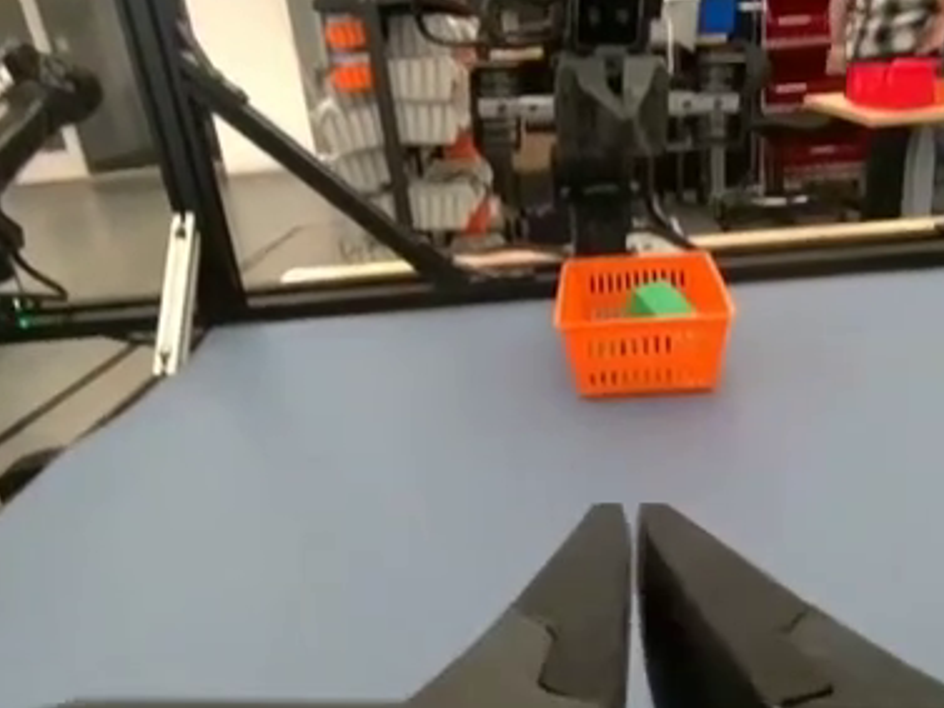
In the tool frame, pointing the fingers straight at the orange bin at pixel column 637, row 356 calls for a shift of 4.4cm right and 10.3cm down.
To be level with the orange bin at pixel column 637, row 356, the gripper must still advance 39.3cm.
